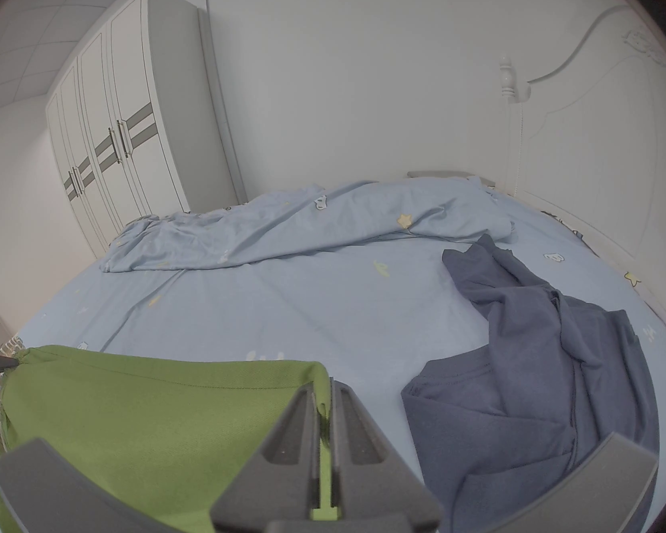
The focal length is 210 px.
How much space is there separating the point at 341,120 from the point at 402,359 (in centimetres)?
134.9

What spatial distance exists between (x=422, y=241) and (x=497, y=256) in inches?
5.72

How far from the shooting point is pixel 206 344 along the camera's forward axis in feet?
0.739

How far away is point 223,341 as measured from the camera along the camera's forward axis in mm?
228

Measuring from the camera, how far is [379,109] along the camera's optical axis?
106.3 cm

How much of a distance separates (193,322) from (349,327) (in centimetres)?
22.8

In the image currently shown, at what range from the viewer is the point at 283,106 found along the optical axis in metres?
1.086

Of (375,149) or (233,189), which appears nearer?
(375,149)

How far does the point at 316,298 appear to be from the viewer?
285 millimetres

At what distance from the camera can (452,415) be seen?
0.130 meters

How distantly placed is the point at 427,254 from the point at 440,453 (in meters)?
0.305

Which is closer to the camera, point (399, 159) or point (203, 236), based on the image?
point (203, 236)

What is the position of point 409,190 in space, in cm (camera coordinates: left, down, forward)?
(-18.0, -17.9, 45.9)

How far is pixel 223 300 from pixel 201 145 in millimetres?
1215

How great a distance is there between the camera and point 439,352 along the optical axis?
19.0cm

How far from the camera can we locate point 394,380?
0.172 metres

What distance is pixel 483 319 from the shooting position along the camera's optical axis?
0.709 feet

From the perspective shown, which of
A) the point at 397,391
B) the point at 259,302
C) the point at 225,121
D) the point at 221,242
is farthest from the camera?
the point at 225,121

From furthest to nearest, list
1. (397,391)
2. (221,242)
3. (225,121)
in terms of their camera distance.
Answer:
(225,121), (221,242), (397,391)

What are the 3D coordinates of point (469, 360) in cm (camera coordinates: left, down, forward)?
(-13.3, 8.8, 16.8)

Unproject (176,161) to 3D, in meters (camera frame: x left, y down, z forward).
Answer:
(0.797, -0.557, 0.831)

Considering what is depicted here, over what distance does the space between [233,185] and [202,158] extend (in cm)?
34.3

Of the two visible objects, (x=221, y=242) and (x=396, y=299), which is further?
(x=221, y=242)
